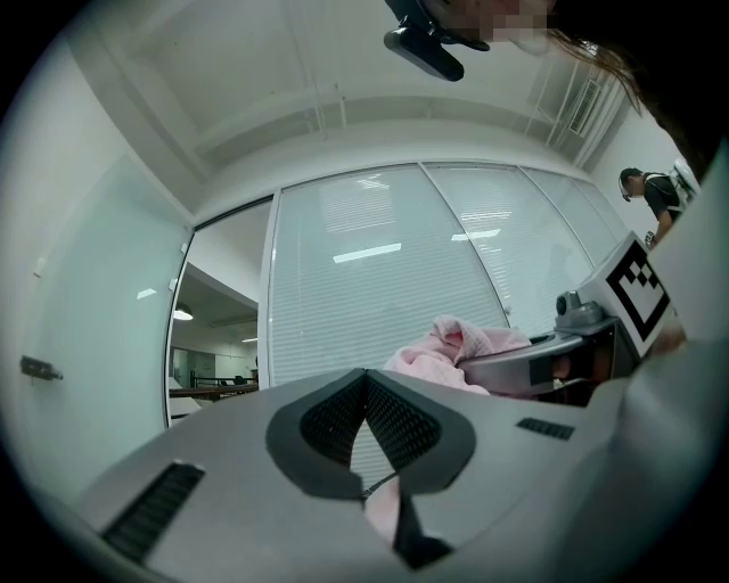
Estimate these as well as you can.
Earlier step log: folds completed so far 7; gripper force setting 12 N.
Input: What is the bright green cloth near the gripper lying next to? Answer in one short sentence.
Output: The cloth isn't green but pink, and it lies next to another grey gripper device.
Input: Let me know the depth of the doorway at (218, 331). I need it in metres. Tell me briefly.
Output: Somewhere near 2.422 m.
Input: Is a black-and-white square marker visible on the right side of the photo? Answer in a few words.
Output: Yes, it is visible.
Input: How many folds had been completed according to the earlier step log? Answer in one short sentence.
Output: The log says 7 folds had been completed.
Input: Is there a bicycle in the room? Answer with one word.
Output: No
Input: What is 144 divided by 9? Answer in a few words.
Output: It is 16.
